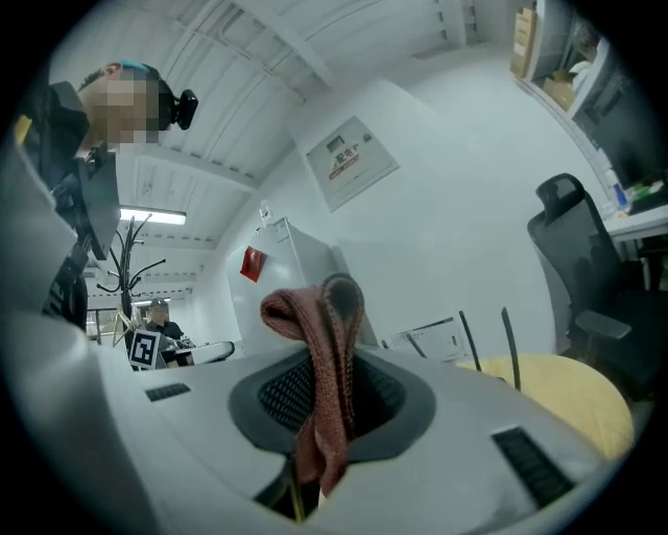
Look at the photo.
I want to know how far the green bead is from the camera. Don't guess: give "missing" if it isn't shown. missing
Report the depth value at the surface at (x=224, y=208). about 2020 mm
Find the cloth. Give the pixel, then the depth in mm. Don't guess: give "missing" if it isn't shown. (x=321, y=359), 82 mm
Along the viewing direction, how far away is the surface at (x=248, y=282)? about 742 mm
